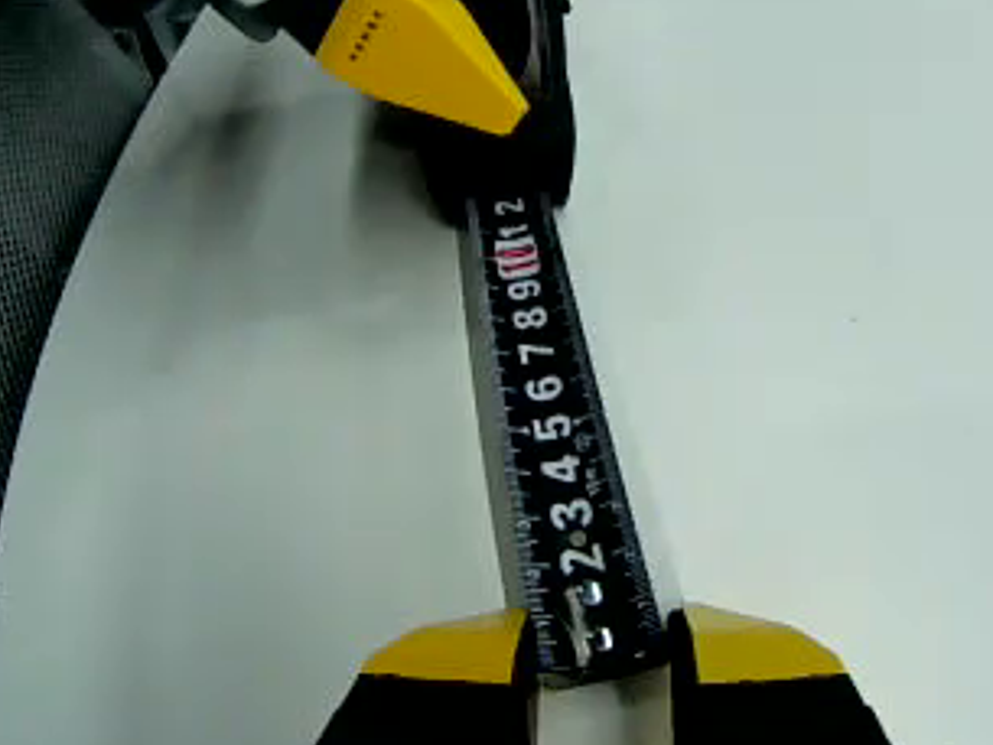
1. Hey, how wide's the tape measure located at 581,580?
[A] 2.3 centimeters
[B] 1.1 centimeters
[A] 2.3 centimeters
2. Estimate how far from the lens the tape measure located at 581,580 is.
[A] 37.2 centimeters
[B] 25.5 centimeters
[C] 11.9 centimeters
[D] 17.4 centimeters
[C] 11.9 centimeters
